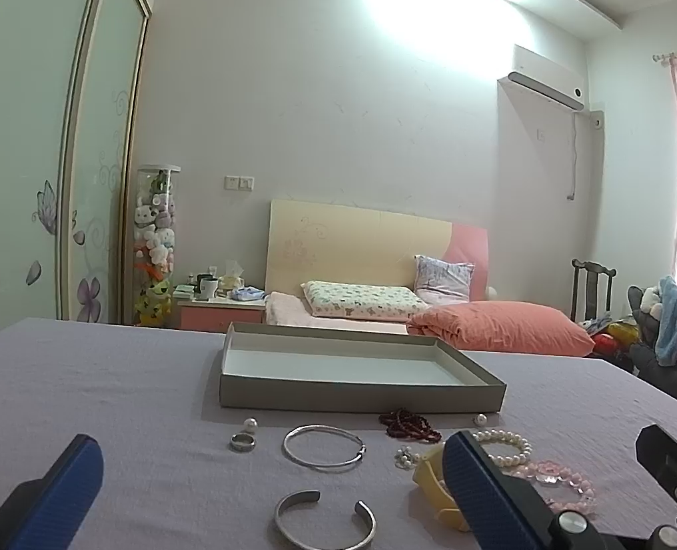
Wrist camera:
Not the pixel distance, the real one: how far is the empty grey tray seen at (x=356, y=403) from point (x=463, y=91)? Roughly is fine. about 112 in
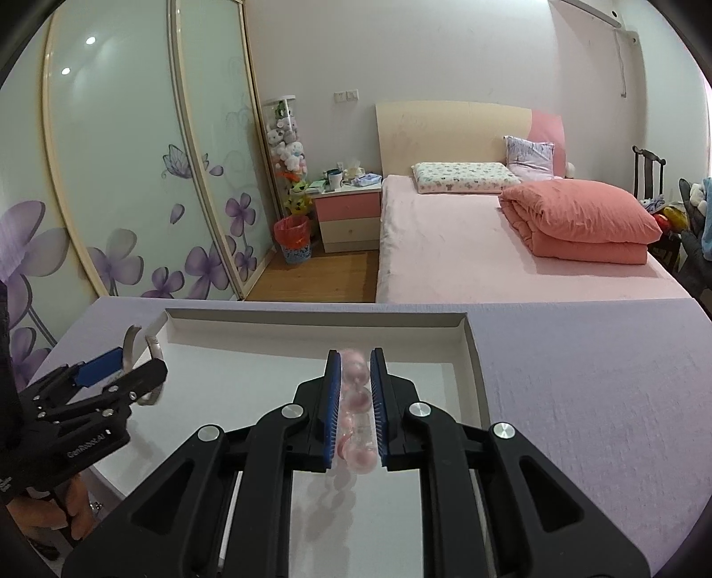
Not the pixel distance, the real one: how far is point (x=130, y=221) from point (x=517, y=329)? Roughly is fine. about 50 in
